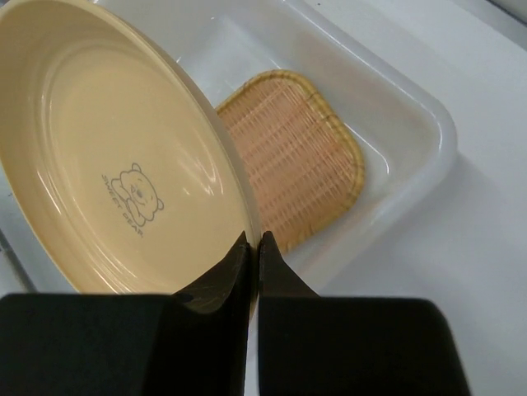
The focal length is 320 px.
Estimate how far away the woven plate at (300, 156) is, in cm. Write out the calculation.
Physical span ≈ 19.3 cm
Edges: (244, 86), (333, 220)
Span in the image = √((333 - 244)² + (220 - 86)²) = 161 px
Depth = focal length × physical span / span in the image = 320 × 19.3 / 161 = 38.4 cm
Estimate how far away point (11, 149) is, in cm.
20.5
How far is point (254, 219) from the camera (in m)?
0.136
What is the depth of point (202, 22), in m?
0.448
